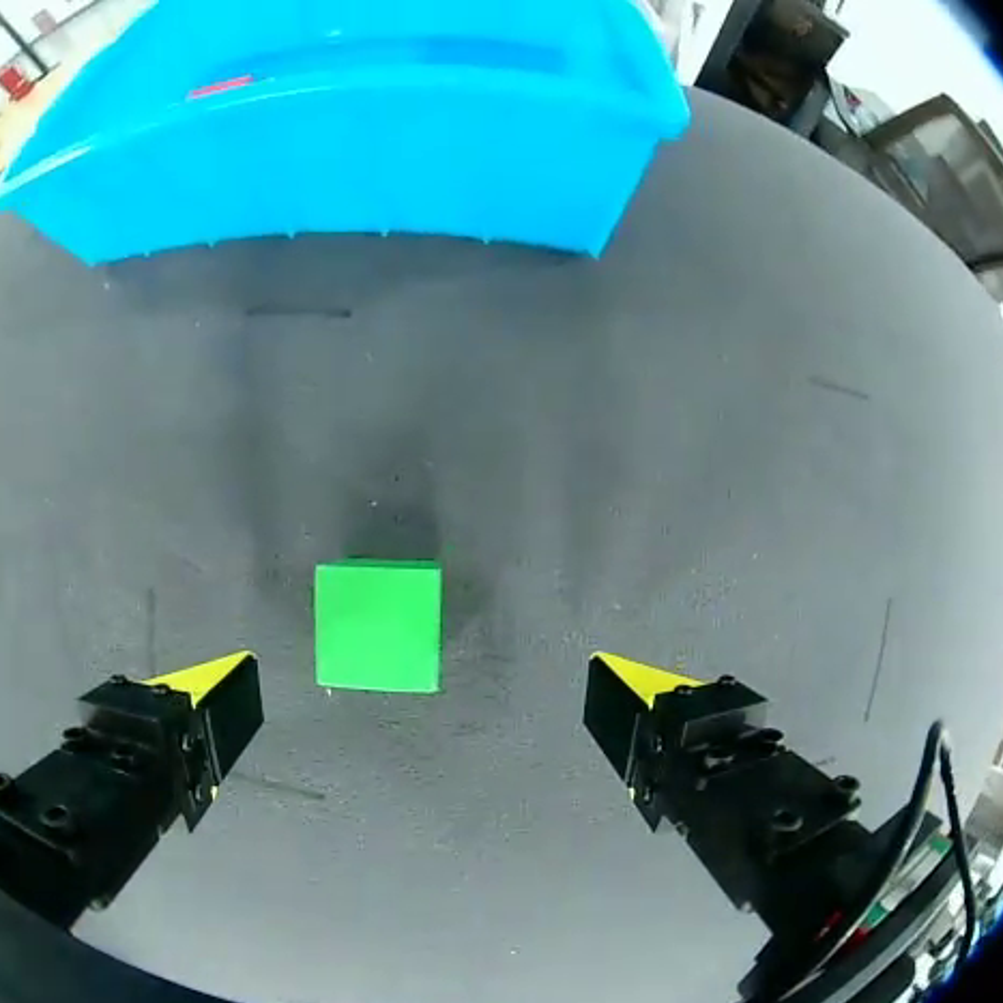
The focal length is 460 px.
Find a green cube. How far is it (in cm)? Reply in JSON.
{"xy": [374, 606], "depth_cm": 9.7}
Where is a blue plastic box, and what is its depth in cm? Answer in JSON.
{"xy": [484, 119], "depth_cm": 7.8}
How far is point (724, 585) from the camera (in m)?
0.121
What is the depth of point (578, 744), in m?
0.120
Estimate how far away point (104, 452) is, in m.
0.131
